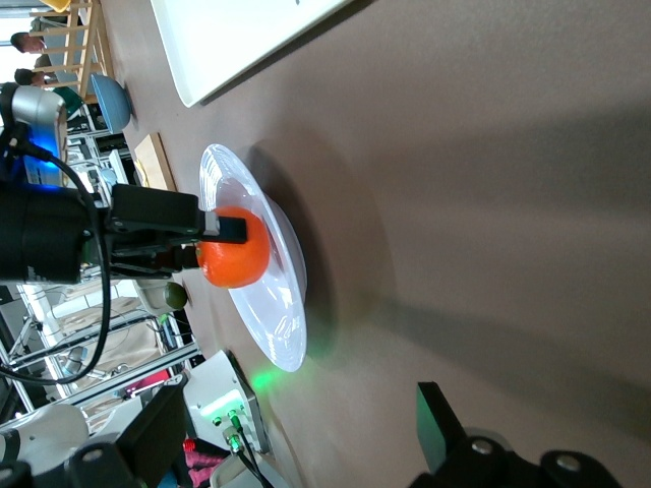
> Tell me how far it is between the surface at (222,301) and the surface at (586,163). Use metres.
About 0.674 metres.
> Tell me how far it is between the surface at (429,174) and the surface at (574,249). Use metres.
About 0.070 metres.
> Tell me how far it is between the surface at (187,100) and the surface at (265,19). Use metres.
About 0.221 metres.
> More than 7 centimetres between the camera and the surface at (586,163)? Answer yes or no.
Yes.
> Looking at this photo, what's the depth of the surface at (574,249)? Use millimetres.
About 136 millimetres.
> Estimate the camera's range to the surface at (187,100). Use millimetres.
About 445 millimetres.
